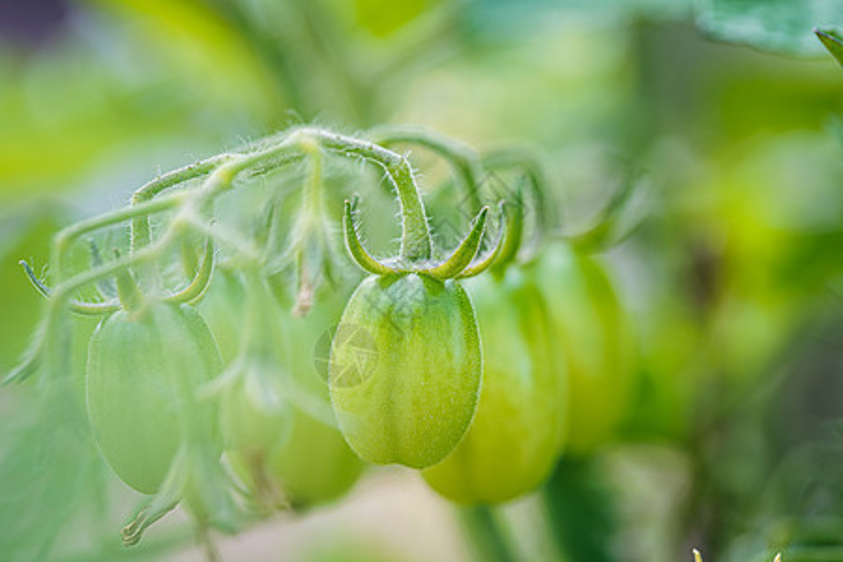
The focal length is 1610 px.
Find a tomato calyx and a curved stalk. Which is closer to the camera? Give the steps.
Tomato calyx: at (429, 268), depth ≈ 27.8 cm
Curved stalk: at (443, 150), depth ≈ 31.0 cm
Comparison: 27.8 < 31.0
Closer: tomato calyx
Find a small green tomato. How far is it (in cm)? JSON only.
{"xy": [405, 369], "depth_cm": 27.6}
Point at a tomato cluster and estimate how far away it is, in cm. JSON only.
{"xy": [375, 368], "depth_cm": 27.6}
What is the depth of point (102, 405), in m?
0.262
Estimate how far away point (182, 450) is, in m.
0.256
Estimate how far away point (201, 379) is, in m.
0.264
